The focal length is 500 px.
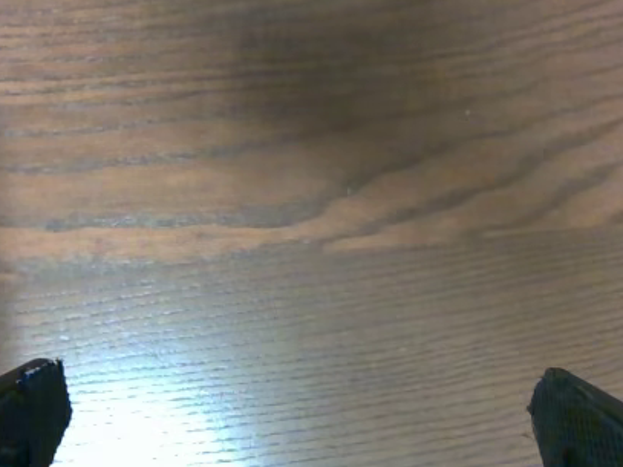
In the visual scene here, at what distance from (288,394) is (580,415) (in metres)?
0.163

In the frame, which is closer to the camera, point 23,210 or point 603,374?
point 23,210

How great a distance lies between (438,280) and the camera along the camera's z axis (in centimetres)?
23.7

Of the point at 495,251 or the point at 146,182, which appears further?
the point at 495,251

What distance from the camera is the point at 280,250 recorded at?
0.228 meters

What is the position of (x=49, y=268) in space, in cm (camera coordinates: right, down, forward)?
(-11.6, 1.6, 21.6)

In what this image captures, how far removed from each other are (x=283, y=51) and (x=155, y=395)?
0.167m

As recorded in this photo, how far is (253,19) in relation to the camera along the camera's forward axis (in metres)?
0.225

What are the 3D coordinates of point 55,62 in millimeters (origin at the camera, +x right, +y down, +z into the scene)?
(-114, -77, 215)

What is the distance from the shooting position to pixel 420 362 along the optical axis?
0.776 feet

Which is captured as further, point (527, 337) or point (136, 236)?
point (527, 337)

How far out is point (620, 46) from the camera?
24.8 centimetres

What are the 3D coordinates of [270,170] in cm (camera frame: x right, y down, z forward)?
(-1.9, -2.9, 22.7)

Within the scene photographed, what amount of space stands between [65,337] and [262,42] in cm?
16.0

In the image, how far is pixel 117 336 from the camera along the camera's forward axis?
22.0cm

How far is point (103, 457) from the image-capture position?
0.719 ft

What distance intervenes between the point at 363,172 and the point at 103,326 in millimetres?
137

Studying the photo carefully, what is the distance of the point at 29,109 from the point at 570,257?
0.262m

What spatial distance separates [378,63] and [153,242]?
13.3 cm

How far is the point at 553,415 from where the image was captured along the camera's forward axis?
3.55 inches

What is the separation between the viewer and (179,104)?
222mm
